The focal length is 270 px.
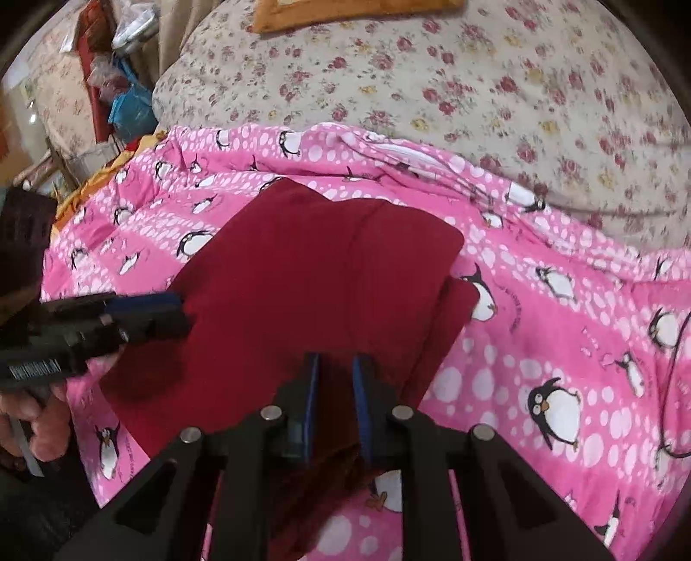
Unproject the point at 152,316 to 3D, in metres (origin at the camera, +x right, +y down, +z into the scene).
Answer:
(-0.095, 0.011, 0.114)

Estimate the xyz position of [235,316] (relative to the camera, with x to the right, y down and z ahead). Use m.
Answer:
(-0.055, 0.012, 0.139)

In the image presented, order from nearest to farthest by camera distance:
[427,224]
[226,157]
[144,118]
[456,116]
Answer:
[427,224] < [456,116] < [226,157] < [144,118]

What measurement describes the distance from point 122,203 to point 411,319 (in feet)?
1.98

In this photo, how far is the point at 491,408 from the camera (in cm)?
12.6

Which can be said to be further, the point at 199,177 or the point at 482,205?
the point at 199,177

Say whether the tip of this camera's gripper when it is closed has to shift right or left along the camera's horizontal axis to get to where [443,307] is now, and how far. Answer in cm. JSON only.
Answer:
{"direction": "right", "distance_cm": 6.2}

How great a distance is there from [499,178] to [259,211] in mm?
254

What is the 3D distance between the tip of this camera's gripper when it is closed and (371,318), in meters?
0.03

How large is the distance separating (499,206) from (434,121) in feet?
0.44

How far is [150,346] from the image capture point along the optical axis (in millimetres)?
135

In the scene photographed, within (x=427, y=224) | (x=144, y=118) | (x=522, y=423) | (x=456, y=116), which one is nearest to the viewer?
(x=522, y=423)

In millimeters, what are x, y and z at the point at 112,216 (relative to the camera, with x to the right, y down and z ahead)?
(-464, -166, 392)

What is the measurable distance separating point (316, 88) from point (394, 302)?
386mm

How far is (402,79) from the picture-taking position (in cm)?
26.7

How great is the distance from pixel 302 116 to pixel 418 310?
0.37 metres

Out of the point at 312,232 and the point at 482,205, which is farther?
the point at 482,205

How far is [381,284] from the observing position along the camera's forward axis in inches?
5.62

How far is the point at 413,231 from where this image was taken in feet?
0.55

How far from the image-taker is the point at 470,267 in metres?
0.21

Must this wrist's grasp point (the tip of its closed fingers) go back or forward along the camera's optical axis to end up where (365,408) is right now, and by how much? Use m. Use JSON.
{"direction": "back", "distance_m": 0.051}

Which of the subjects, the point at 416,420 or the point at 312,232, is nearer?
the point at 416,420

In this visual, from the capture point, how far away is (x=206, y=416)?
0.10m

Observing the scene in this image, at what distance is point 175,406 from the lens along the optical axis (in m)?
0.11

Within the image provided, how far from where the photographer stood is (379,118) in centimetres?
28.9

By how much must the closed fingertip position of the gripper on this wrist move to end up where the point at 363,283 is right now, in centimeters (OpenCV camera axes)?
(1.5, -4.3, 1.6)

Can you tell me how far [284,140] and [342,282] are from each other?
29.4 cm
